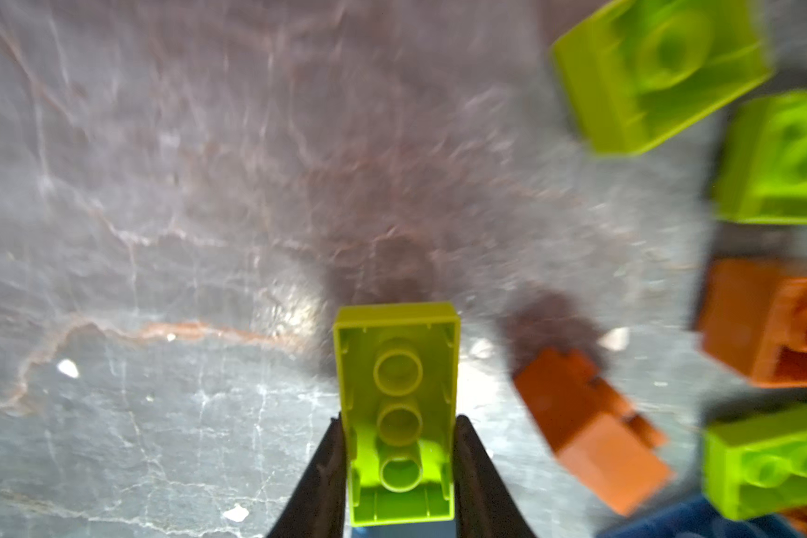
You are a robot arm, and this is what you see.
What's nearer the camera in this picture, the orange-brown brick @ (603,439) or the small lime green lego @ (771,482)?
A) the orange-brown brick
B) the small lime green lego
A) the orange-brown brick
Looking at the orange-brown brick @ (603,439), how wide is it?
A) 0.059 metres
B) 0.024 metres
C) 0.092 metres
D) 0.038 metres
B) 0.024 metres
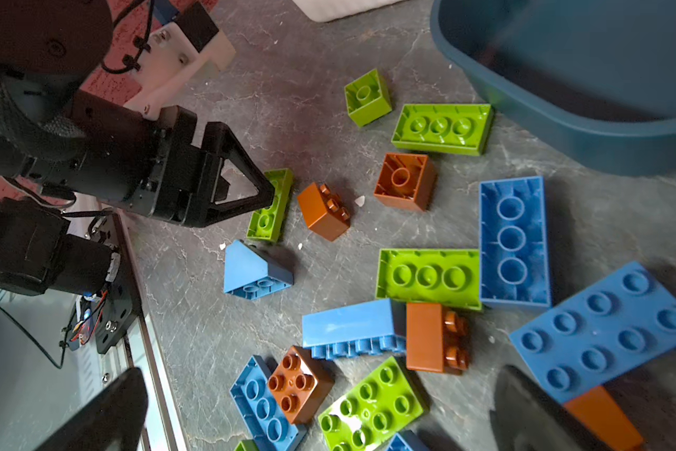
Looking at the orange-brown lego @ (300,384), how wide is it?
A) 0.021 metres
B) 0.012 metres
C) 0.063 metres
D) 0.036 metres
D) 0.036 metres
